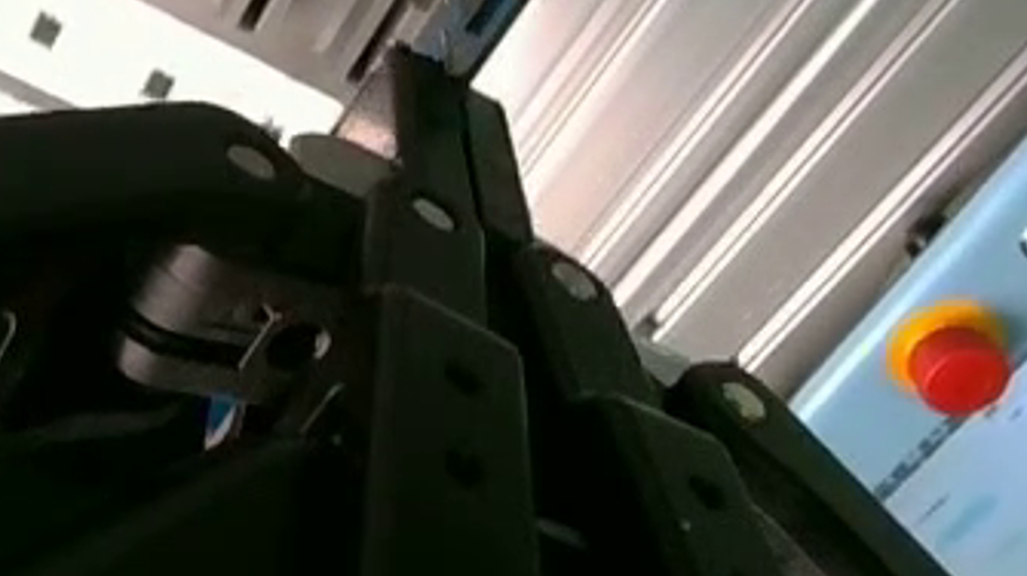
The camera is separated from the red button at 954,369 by fifteen inches.
